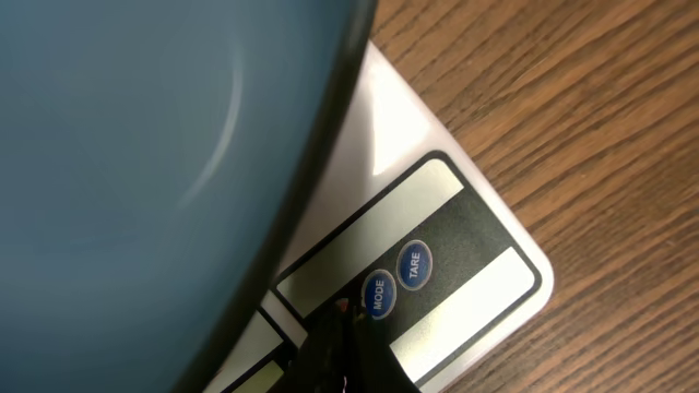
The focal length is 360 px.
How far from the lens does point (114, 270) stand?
11.2 cm

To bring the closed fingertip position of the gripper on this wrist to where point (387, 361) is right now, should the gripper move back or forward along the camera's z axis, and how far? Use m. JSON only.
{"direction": "back", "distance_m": 0.032}

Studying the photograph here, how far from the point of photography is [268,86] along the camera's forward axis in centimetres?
11.2

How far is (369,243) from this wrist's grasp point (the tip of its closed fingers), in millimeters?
25

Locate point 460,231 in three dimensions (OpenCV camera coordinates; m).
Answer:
(0.034, 0.011, 0.109)

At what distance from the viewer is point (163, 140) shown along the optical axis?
0.374 feet

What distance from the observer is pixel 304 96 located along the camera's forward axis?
111 mm

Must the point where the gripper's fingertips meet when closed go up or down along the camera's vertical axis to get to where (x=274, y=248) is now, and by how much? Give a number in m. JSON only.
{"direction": "up", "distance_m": 0.018}

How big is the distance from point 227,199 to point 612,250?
0.133 metres

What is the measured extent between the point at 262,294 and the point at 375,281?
3.5 centimetres

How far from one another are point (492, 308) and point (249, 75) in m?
0.106

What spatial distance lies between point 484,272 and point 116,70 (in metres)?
0.135

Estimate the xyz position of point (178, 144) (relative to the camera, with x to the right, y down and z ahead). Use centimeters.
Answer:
(-5.6, -1.7, 11.4)

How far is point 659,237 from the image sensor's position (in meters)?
0.123

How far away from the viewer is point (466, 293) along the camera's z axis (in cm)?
11.0

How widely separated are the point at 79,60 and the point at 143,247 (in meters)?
0.066

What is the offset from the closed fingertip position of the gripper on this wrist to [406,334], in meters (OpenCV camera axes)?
(0.018, 0.009, 0.016)

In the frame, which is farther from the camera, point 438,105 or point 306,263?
point 438,105

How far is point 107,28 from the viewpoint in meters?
0.116

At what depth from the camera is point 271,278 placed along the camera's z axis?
0.110m

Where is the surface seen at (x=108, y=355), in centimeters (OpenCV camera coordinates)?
(-7.7, 5.0, 11.1)

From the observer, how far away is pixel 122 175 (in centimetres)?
11.4

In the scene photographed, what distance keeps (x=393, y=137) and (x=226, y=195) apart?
5.5 centimetres
